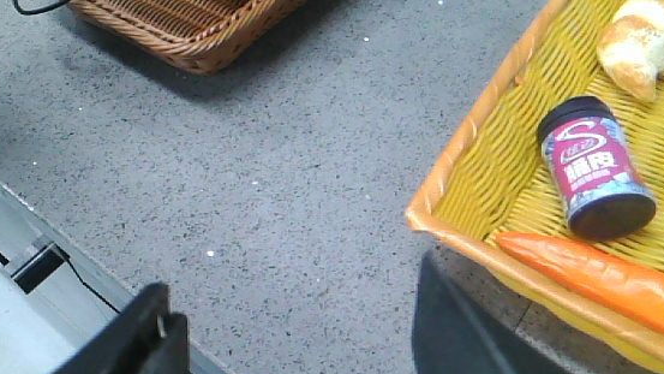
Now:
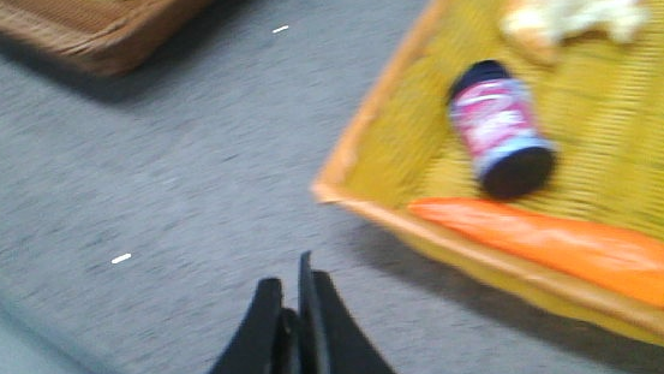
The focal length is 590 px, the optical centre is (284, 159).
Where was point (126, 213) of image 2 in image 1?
[214, 211]
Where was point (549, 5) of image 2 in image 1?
[649, 41]
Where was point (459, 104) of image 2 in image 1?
[553, 137]
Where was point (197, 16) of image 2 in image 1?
[286, 19]
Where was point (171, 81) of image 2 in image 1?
[259, 83]
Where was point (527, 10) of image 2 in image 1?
[626, 44]
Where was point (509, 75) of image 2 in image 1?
[608, 113]
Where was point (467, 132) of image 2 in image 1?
[560, 167]
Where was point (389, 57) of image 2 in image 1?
[476, 77]
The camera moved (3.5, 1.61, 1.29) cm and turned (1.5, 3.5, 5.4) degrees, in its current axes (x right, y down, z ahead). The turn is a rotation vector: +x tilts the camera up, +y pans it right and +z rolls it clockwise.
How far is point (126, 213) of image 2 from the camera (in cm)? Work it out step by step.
In image 1: (214, 211)
Lens distortion: small
Without the rotation = (214, 211) rotated by (-1.5, -3.5, -5.4) degrees = (183, 235)
Disparity in x = 183 - 126 = 57 px
Pixels from centre = 183 - 284 = -101 px
Depth = (focal length * move right - pixels from centre * move ahead) / disparity = (590 * 3.5 - (-101) * 1.29) / 57 = (2065 - (-130.29)) / 57 = 2195.29 / 57 = 38.5 cm
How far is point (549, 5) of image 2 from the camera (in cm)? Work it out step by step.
In image 1: (649, 41)
Lens distortion: small
Without the rotation = (649, 41) rotated by (-1.5, -3.5, -5.4) degrees = (588, 30)
Disparity in x = 588 - 549 = 39 px
Pixels from centre = 588 - 284 = 304 px
Depth = (focal length * move right - pixels from centre * move ahead) / disparity = (590 * 3.5 - 304 * 1.29) / 39 = (2065 - 392.16) / 39 = 1672.84 / 39 = 42.9 cm
